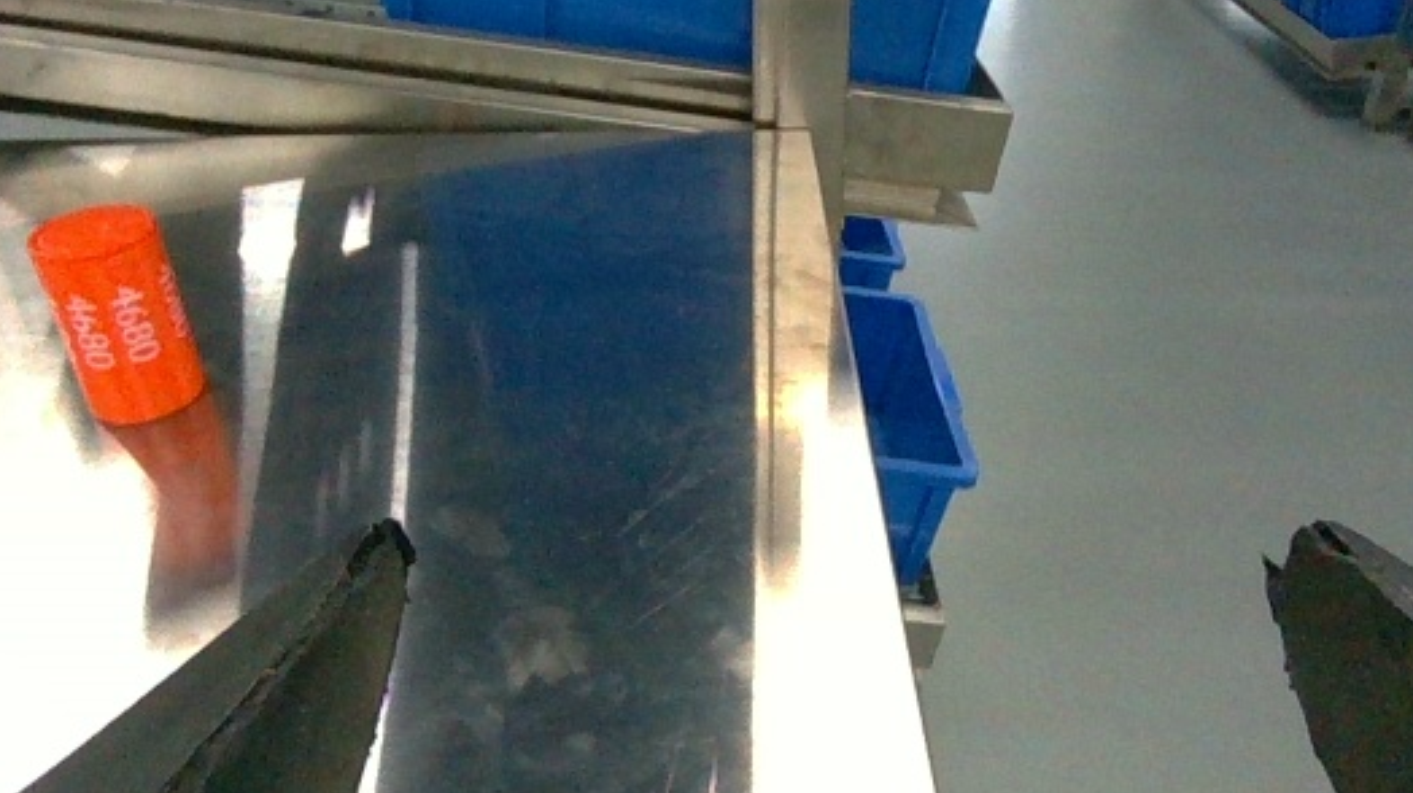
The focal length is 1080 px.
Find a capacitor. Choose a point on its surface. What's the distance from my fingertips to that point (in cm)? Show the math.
Where the fingertips would meet: pixel (830, 550), depth ≈ 10.1 cm
Capacitor: pixel (117, 314), depth ≈ 43.3 cm
Ahead = object depth − fingertip depth = 43.3 − 10.1 = 33.2 cm
Right of the fingertips ≈ -25.8 cm
Down from the fingertips ≈ -2.0 cm
Straight-line distance = √(ahead² + right² + down²) = √(33.2² + (-25.8)² + (-2.0)²) = 42.1 cm
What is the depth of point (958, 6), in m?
0.794
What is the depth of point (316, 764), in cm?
8.7
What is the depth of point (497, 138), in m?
0.748
